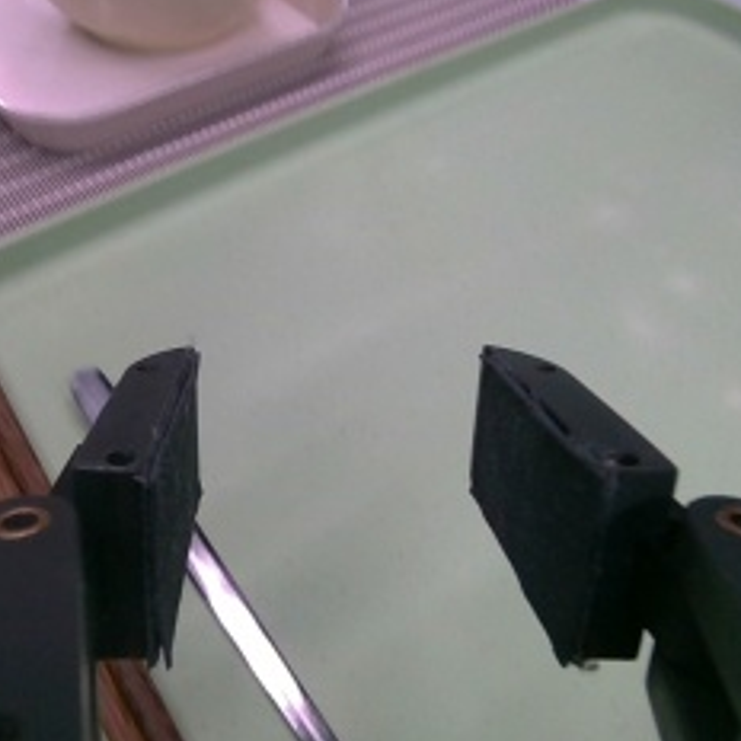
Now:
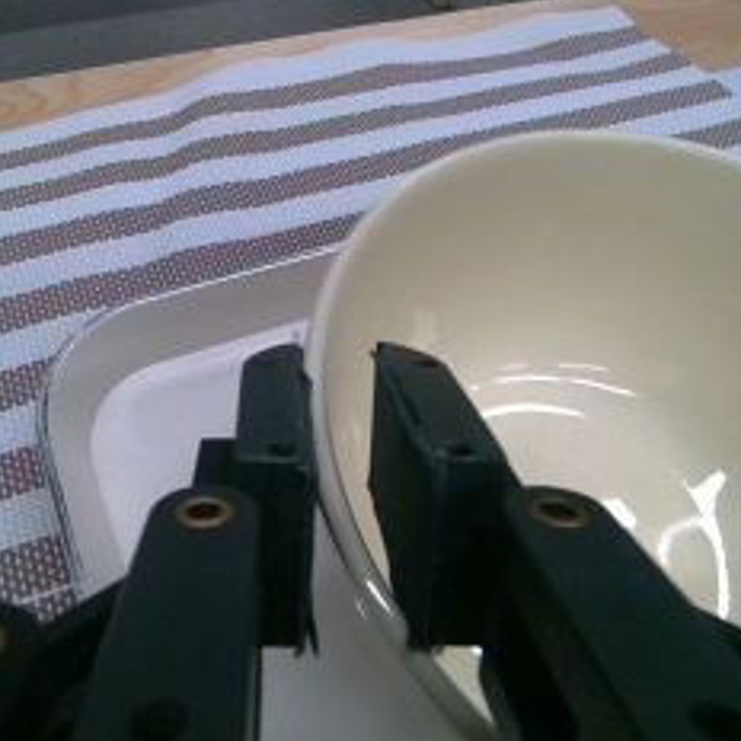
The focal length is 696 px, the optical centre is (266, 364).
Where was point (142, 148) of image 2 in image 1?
out of view
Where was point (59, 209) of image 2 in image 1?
out of view
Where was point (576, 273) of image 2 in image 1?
out of view
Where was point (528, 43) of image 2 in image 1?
out of view
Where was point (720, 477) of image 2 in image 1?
out of view
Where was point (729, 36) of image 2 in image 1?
out of view
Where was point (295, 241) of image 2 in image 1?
out of view
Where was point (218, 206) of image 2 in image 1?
out of view
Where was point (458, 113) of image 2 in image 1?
out of view
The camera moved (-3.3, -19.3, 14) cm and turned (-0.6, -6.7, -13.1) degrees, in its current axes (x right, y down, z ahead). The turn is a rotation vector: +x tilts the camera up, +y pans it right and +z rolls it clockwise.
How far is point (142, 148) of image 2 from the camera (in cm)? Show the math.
Same point in image 1: out of view, so can't triangulate
Estimated depth ~ 22.5 cm
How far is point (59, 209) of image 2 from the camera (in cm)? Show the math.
Same point in image 1: out of view, so can't triangulate
Estimated depth ~ 20.5 cm
